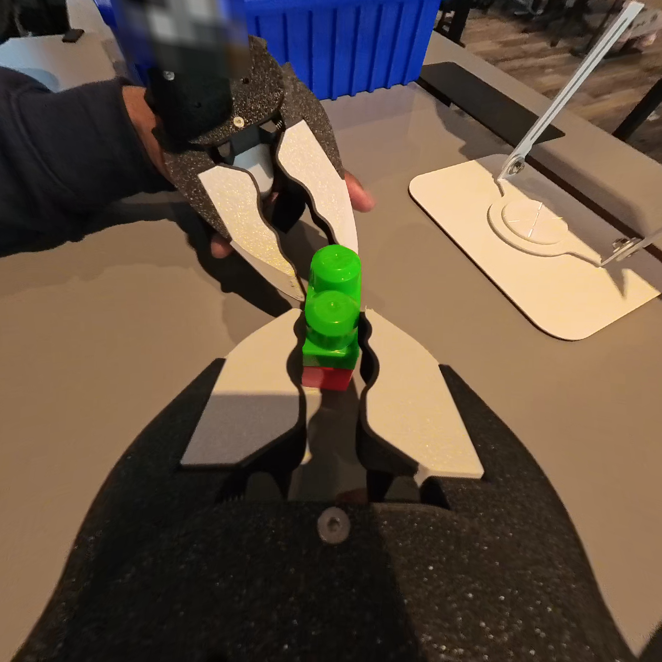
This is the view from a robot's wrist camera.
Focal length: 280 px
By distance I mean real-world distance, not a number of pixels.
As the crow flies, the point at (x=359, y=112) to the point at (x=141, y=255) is 0.342 meters.
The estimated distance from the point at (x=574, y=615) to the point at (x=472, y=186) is 0.356 meters.
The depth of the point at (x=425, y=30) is 0.384 meters.
